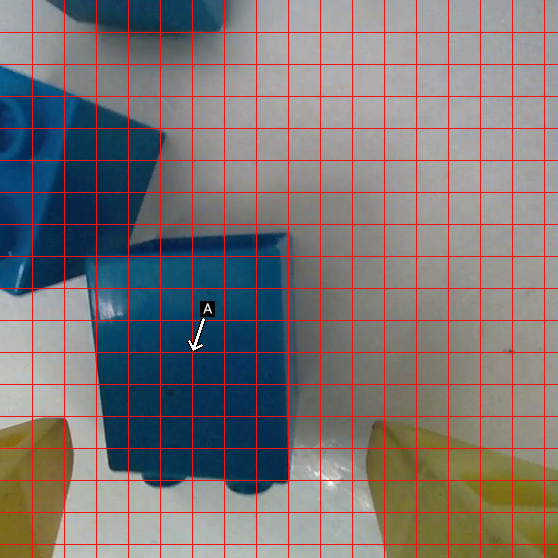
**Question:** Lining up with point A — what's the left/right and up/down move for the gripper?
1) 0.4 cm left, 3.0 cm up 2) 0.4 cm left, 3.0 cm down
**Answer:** 1

